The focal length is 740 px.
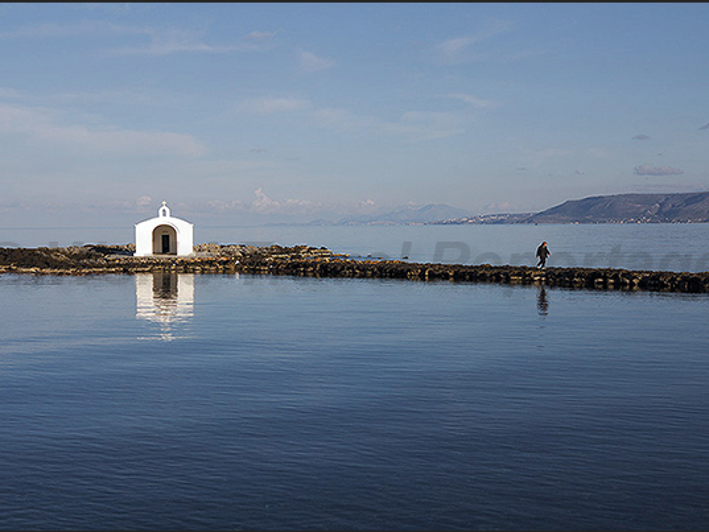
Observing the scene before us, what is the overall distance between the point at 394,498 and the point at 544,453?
3504 mm

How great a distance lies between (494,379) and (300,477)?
8.68m

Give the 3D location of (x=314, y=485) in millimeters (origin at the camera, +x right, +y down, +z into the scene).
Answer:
(-652, 3610, 12152)

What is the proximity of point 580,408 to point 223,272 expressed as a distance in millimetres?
50086

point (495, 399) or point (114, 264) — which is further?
point (114, 264)

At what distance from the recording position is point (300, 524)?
1075 centimetres

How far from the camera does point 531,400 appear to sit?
17.4m

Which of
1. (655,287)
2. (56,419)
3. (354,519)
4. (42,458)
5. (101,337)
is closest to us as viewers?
(354,519)

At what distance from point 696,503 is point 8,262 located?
6705 cm

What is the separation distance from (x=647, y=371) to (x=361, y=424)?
9.68m

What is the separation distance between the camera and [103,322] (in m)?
31.6

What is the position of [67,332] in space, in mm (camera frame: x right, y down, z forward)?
(-11209, 2584, 28920)

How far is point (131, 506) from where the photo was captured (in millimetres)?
11276

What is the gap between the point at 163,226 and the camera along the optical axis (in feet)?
239

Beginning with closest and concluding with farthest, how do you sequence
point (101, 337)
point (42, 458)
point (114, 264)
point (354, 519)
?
point (354, 519) < point (42, 458) < point (101, 337) < point (114, 264)

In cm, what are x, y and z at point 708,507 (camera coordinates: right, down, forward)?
(541, 370, 1125)

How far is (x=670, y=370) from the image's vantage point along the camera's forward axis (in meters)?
20.9

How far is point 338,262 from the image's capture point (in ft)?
231

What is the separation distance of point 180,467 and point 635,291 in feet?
127

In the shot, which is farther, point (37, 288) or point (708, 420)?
point (37, 288)

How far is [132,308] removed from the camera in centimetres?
3706

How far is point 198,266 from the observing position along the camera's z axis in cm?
6501

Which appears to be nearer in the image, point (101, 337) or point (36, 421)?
point (36, 421)
